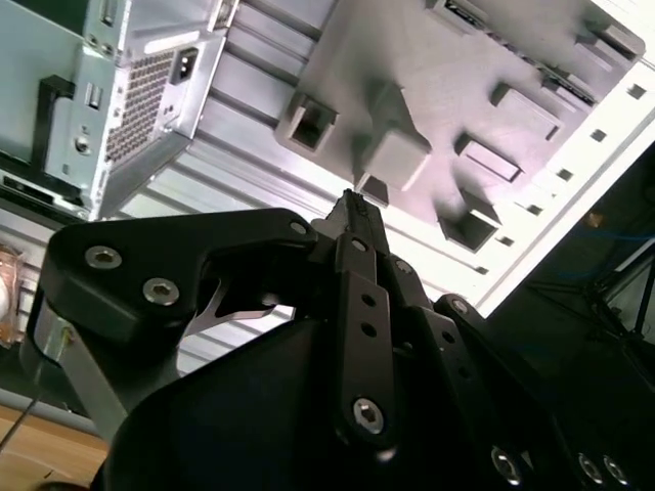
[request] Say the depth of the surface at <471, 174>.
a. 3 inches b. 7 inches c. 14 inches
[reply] c
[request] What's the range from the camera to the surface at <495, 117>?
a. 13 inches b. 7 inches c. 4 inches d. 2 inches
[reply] a
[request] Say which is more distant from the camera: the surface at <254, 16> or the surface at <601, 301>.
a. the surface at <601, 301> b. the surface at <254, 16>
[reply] a
